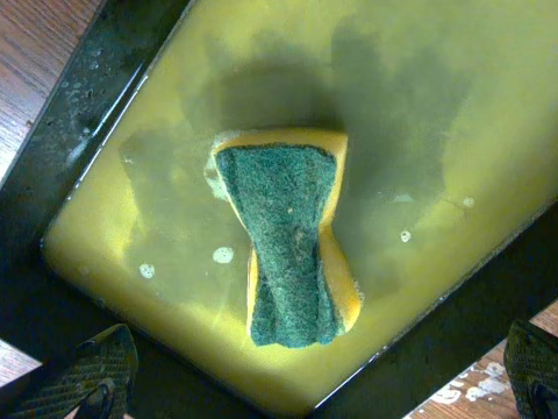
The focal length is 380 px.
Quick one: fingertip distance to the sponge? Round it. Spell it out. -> Seven centimetres
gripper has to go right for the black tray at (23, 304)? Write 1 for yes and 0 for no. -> 0
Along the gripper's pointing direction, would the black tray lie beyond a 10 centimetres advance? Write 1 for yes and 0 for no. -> 0
